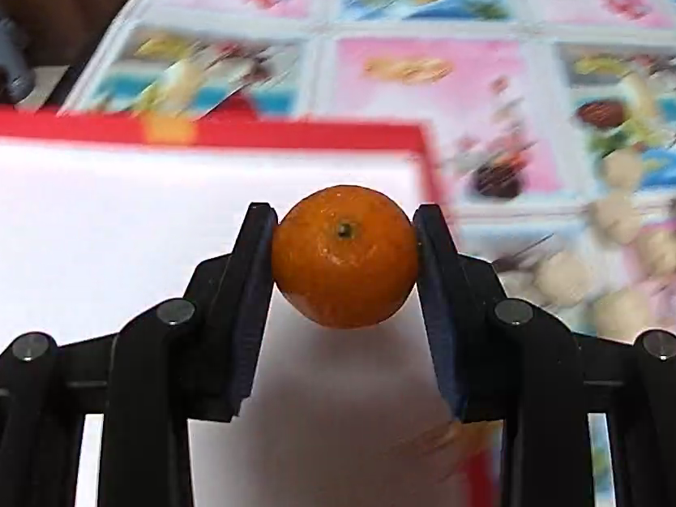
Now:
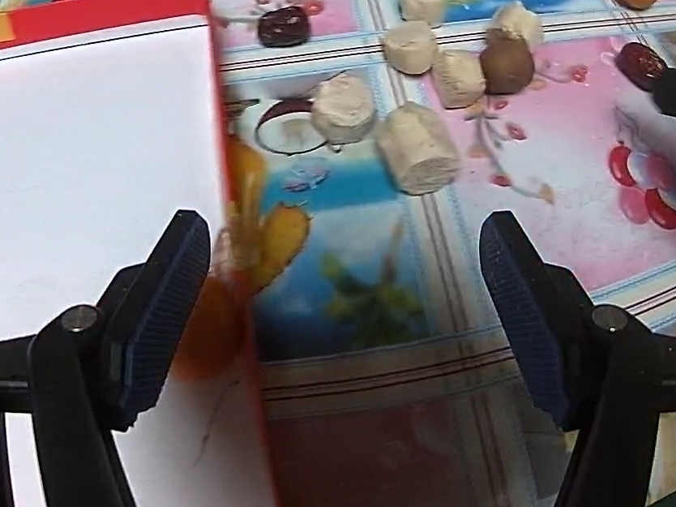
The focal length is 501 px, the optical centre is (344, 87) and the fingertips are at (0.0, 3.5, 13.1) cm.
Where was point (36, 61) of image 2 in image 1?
[219, 168]
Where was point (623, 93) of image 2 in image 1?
out of view
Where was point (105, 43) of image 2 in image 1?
[304, 168]
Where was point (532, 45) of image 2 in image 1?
out of view
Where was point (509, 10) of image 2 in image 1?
out of view
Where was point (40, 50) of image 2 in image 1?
[224, 158]
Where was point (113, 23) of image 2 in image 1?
[316, 151]
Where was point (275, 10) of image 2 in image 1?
[494, 166]
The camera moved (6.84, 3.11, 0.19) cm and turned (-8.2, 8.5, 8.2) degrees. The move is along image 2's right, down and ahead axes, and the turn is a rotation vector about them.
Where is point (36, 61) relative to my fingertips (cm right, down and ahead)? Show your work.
Same point in image 1: (219, 168)
Lens distortion: too large to triangulate
Estimated depth ~ 21.8 cm
Right of the camera ~ -15.5 cm
Down from the camera ~ -1.3 cm
Offset = (right, down, depth) - fingertips = (-15.5, -1.3, 21.8) - (0.0, 3.5, 13.1) = (-15.5, -4.8, 8.7) cm
Would the fingertips close on that exact spot? no
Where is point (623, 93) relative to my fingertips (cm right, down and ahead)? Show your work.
Same point in image 1: out of view, so can't triangulate
Estimated depth ~ 20.8 cm
Right of the camera ~ 13.0 cm
Down from the camera ~ 0.3 cm
Offset = (right, down, depth) - fingertips = (13.0, 0.3, 20.8) - (0.0, 3.5, 13.1) = (13.0, -3.2, 7.7) cm
Would the fingertips close on that exact spot? no
